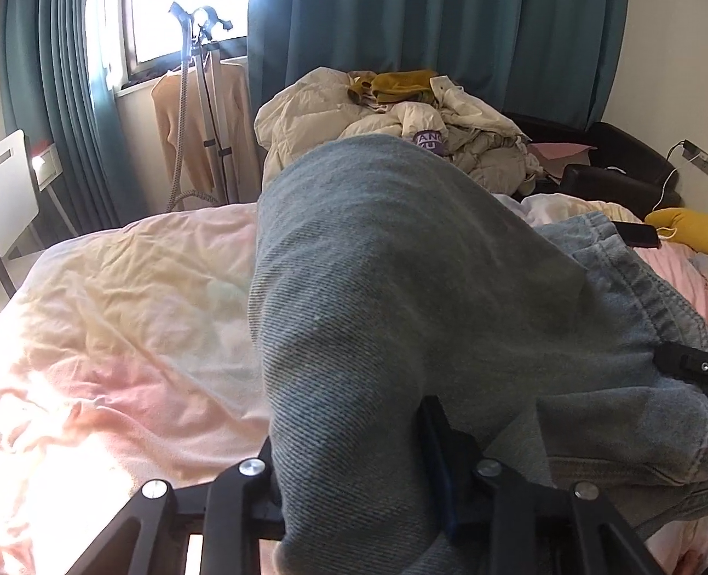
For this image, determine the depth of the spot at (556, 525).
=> 55 mm.
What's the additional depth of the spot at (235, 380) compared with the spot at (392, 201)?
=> 182 mm.
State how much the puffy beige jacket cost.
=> Can't tell from the photo.
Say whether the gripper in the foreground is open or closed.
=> Its jaws look partly open, with fabric bunched between them.
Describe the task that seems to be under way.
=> A denim garment is being handled over a bed, perhaps to fold it or move it.
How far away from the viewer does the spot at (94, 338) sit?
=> 322 mm.
